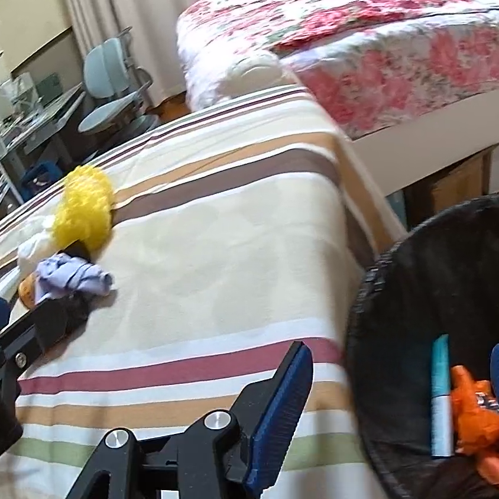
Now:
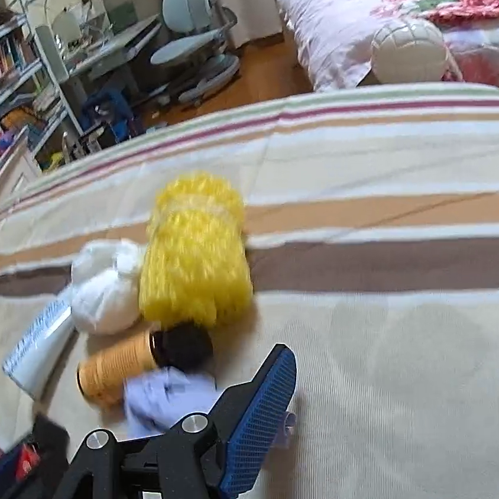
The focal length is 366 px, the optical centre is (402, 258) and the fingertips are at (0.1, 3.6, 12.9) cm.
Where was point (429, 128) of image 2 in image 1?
[230, 122]
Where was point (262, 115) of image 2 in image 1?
[139, 142]
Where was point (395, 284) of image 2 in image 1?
[181, 201]
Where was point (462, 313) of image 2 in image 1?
[210, 203]
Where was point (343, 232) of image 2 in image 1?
[163, 185]
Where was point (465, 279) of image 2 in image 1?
[217, 188]
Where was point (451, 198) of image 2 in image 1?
[226, 154]
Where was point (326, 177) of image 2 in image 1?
[163, 164]
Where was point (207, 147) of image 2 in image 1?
[104, 169]
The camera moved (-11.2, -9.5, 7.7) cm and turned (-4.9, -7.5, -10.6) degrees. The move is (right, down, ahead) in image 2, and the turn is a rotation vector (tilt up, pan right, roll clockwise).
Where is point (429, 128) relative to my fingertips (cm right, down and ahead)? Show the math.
Match in image 1: (230, 122)
Lens distortion: too large to triangulate
Depth by eye ≈ 23.0 cm
Right of the camera ≈ 1.8 cm
Down from the camera ≈ -8.5 cm
From the fingertips = (right, down, depth) - fingertips = (1.8, -8.5, 23.0) - (0.1, 3.6, 12.9) = (1.7, -12.1, 10.1) cm
Between the fingers? no
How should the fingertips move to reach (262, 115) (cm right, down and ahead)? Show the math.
Match in image 1: (139, 142)
Lens distortion: too large to triangulate
Depth by eye ≈ 26.6 cm
Right of the camera ≈ -11.5 cm
Down from the camera ≈ -11.6 cm
From the fingertips = (right, down, depth) - fingertips = (-11.5, -11.6, 26.6) - (0.1, 3.6, 12.9) = (-11.6, -15.2, 13.7) cm
Between the fingers? no
